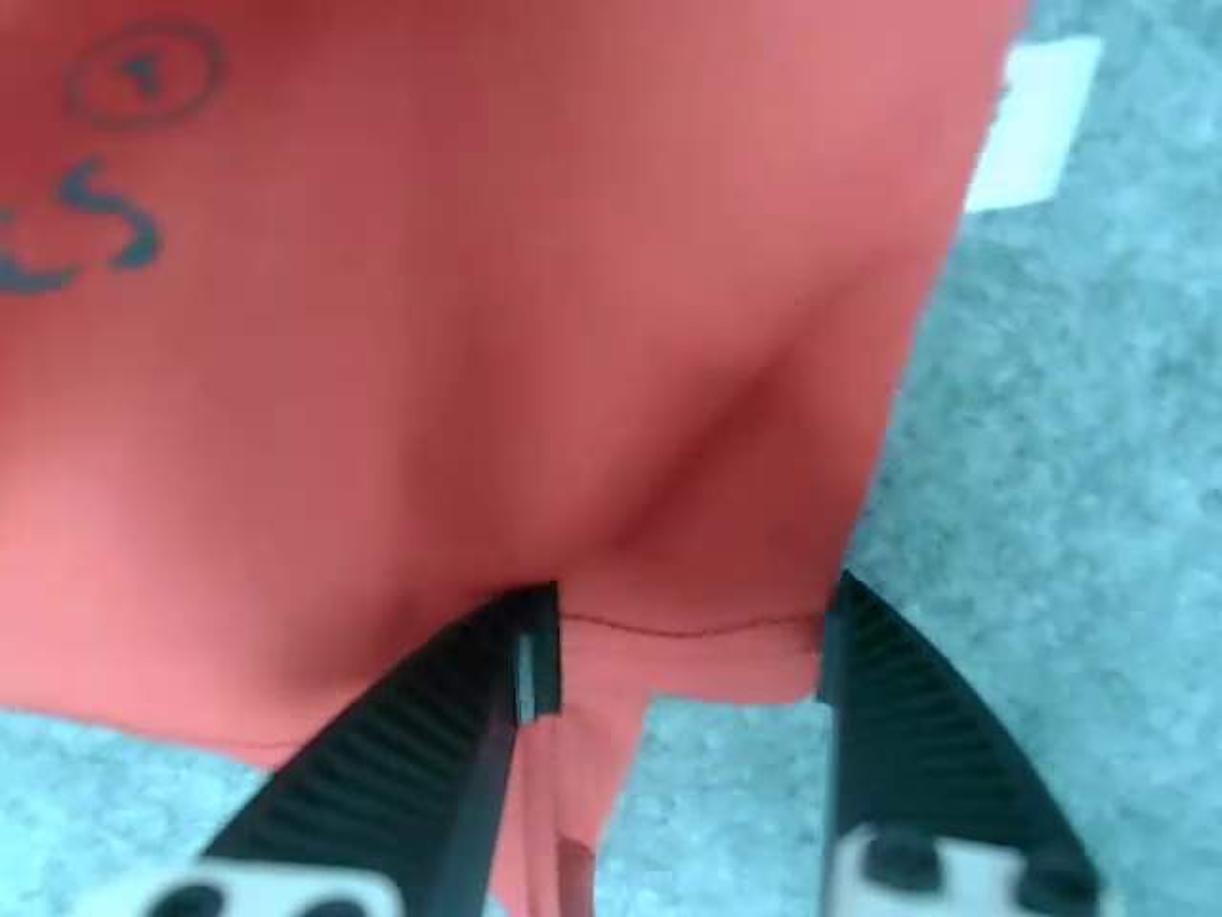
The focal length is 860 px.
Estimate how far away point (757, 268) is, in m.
0.11
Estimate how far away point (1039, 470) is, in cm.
12.1
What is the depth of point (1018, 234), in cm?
11.2
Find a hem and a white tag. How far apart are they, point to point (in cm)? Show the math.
Hem: at (716, 663), depth ≈ 12.5 cm
White tag: at (1032, 125), depth ≈ 10.8 cm
Difference in the image plane ≈ 8.0 cm
Depth difference = 12.5 − 10.8 = 1.7 cm
Straight-line distance = √(difference in the image plane² + depth difference²) = √(8.0² + 1.7²) = 8.2 cm
